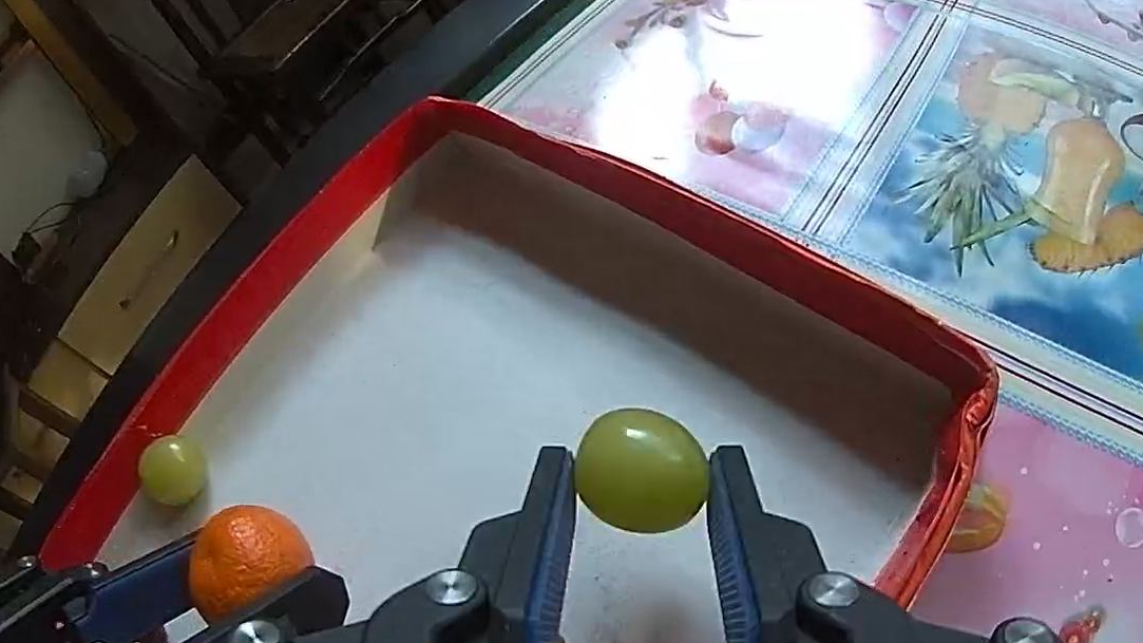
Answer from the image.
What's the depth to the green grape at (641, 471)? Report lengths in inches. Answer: Looks like 4.3 in.
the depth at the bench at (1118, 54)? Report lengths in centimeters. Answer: Estimated at 18.9 cm.
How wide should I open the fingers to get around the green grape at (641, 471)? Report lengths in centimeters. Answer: Something like 2.4 cm.
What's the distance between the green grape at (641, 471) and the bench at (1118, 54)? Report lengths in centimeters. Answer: Close to 24.1 cm.
